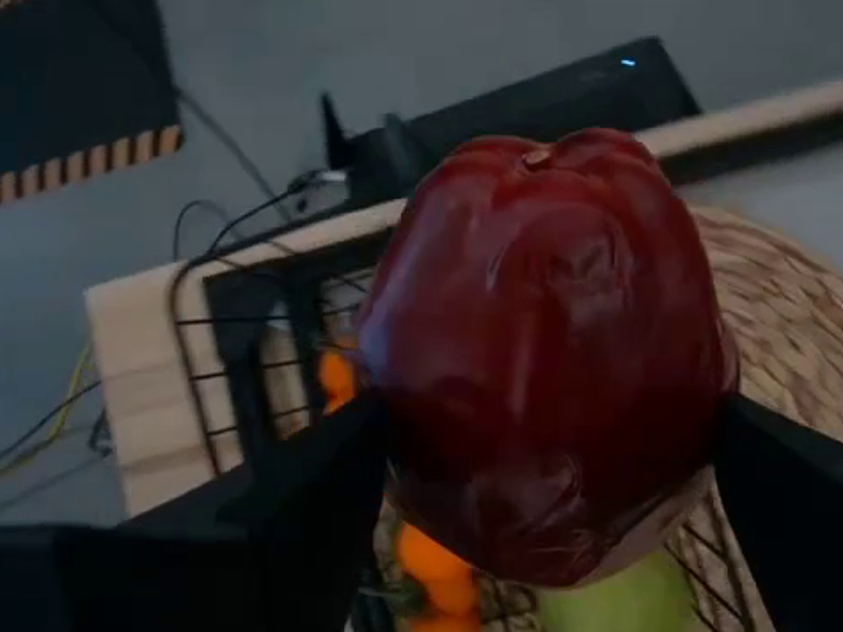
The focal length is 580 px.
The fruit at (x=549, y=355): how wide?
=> 6.0 cm
